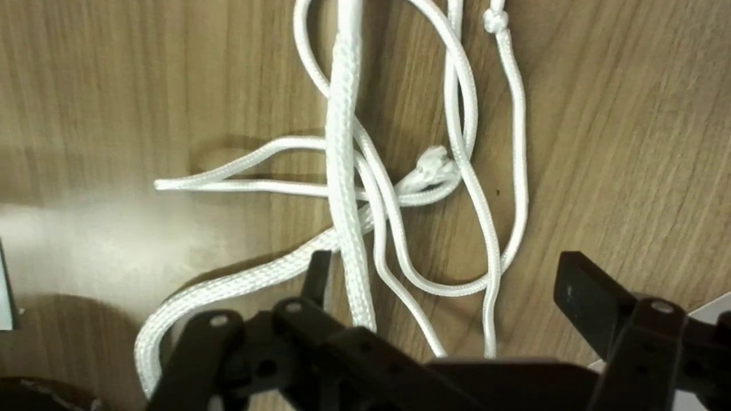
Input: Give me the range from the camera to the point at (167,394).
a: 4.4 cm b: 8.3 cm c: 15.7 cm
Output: b
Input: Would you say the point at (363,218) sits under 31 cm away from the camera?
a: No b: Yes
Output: b
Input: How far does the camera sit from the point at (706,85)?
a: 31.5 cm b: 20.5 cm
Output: b
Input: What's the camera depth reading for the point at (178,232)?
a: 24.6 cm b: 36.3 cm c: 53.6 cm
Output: a
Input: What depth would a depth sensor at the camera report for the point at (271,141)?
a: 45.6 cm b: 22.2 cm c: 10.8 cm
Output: b
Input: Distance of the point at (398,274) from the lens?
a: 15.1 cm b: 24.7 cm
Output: b
